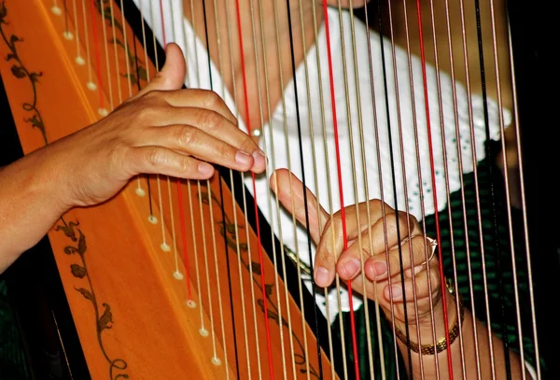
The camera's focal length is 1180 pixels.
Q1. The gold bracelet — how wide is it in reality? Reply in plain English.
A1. The gold bracelet: about 6.0cm.

